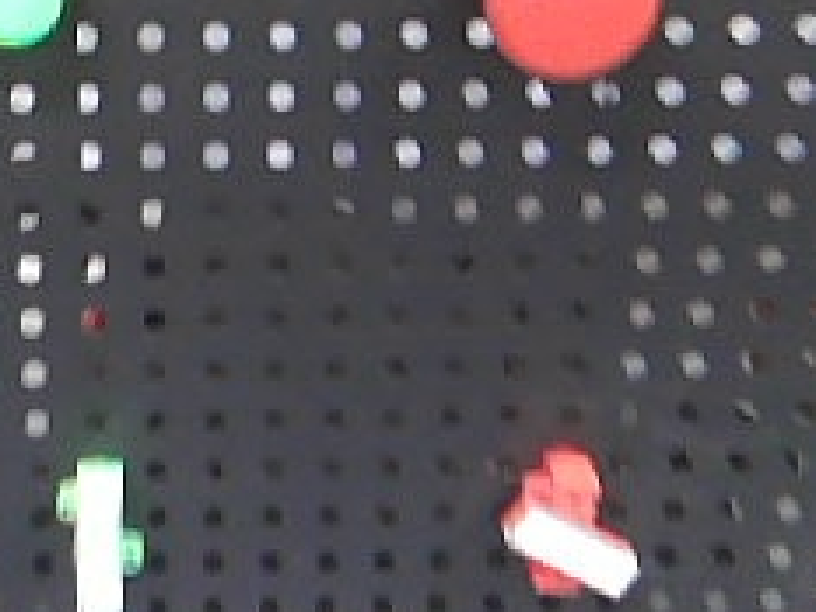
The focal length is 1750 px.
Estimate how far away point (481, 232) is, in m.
0.45
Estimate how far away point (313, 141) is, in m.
0.44
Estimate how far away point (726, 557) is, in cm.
49.8
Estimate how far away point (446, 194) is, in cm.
44.2
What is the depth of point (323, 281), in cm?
45.3
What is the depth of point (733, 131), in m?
0.44
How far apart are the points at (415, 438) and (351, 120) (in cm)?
9.5
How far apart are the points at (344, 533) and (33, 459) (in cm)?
8.9
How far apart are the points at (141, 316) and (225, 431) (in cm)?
4.3
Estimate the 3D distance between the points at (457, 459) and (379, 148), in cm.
9.6
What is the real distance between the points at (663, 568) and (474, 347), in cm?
9.6
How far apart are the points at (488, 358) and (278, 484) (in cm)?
6.8
